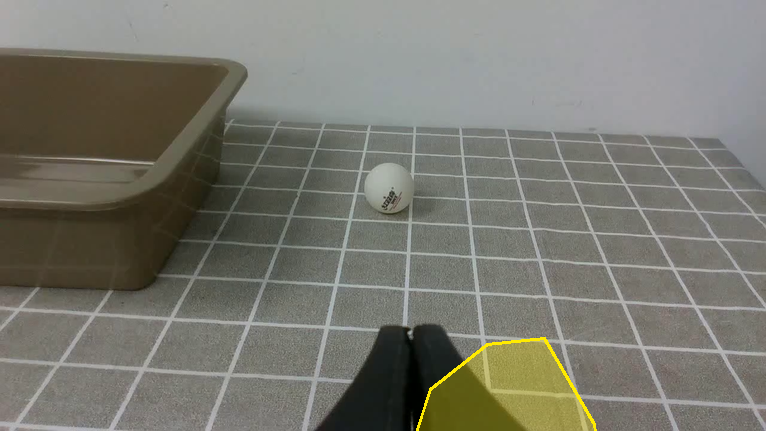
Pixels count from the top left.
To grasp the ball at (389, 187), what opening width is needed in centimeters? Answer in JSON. {"answer_cm": 4.3}
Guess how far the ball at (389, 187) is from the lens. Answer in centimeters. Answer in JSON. {"answer_cm": 43.8}
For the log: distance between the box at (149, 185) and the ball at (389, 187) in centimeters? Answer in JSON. {"answer_cm": 18.9}
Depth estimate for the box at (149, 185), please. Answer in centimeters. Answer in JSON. {"answer_cm": 30.3}
